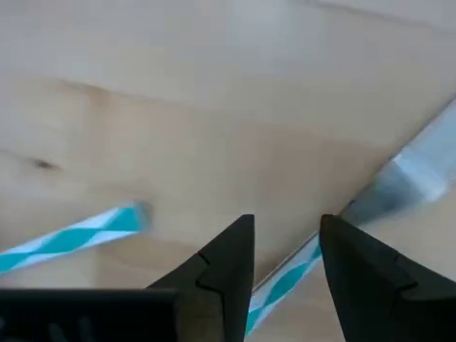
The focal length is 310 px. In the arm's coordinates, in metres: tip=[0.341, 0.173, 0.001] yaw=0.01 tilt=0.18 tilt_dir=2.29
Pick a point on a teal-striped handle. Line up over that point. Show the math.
Teal-striped handle: at (286, 282)
Spot straight below the gripper: (293, 218)
Gap right in the image ≈ -0.001 m
Gap up in the image ≈ -0.026 m
Image right, in the arm's axes = (cos(yaw), sin(yaw)) = (cos(0.01), sin(0.01)) = (1.000, 0.010)
Image up, in the arm's axes = (-sin(yaw), cos(yaw)) = (-0.010, 1.000)
Move = gap right × image right + gap up × image up = -0.001 × (1.000, 0.010) + (-0.026) × (-0.010, 1.000) = (-0.001, -0.026) m
Goal = tip + move = (0.341, 0.173) + (-0.001, -0.026) = (0.340, 0.147) m
Distance to move = √((-0.001)² + (-0.026)²) = 0.026 m
Lined up before the move (within 0.02 m)? 0.026 ≥ 0.02, so no
